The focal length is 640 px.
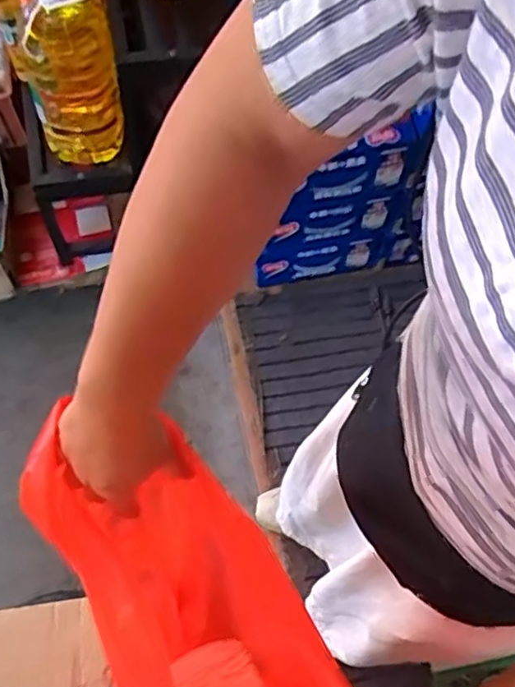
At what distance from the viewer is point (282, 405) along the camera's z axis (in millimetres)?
1374

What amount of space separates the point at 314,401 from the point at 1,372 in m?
0.724

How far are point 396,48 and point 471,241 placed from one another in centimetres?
8.7

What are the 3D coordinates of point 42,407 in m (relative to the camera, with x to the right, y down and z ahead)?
(-0.474, 0.155, 1.392)

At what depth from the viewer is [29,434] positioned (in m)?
1.382

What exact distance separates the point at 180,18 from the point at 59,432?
92.9 centimetres

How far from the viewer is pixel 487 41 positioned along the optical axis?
0.251m

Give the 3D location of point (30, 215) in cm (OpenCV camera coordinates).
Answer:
(-53.1, -27.5, 156.0)

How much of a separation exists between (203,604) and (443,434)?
39.0 cm

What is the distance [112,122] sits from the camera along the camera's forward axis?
125.9 centimetres

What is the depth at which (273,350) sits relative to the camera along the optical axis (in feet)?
4.719

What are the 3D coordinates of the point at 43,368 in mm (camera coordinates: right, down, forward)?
(-492, 74, 1471)

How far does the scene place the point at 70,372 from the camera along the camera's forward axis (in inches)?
57.64

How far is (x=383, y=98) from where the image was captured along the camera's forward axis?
0.308 metres

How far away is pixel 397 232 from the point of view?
144.7 centimetres

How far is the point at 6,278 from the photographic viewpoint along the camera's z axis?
1441 mm
